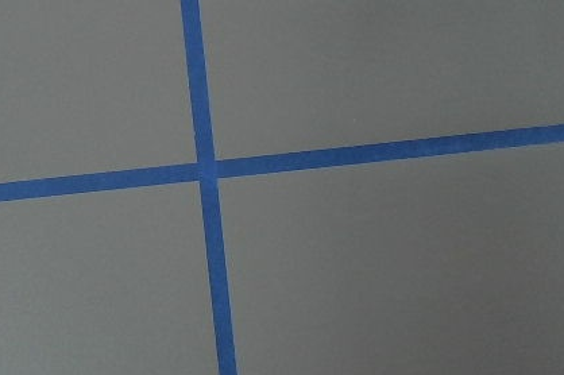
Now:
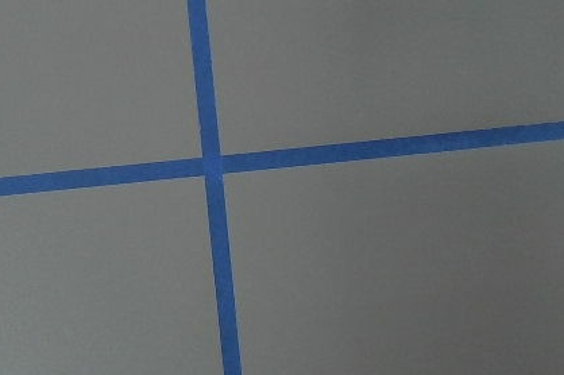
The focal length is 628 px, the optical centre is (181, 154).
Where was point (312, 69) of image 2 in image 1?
[305, 74]
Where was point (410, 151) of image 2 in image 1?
[403, 155]
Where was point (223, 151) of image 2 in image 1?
[217, 156]
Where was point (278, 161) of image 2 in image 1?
[272, 165]
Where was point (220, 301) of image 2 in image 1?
[216, 305]
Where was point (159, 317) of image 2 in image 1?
[155, 321]
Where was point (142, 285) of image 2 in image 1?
[138, 289]
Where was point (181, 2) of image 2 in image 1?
[175, 9]
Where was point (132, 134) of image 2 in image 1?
[128, 139]
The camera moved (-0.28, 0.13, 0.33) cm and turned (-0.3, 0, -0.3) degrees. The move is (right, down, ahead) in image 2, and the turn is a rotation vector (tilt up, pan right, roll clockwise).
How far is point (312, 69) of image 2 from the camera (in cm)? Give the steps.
Same point in image 1: (305, 74)
Lens distortion: small
Without the rotation = (305, 74) rotated by (0.3, 0, 0.3) degrees = (306, 71)
Shift in x = 306 - 312 = -6 px, too small to triangulate
Depth by eye ≈ 33.4 cm
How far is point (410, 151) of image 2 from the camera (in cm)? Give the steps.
Same point in image 1: (403, 155)
Lens distortion: small
Without the rotation = (403, 155) rotated by (0.3, 0, 0.3) degrees = (403, 153)
Shift in x = 403 - 410 = -7 px, too small to triangulate
Depth by eye ≈ 33.6 cm
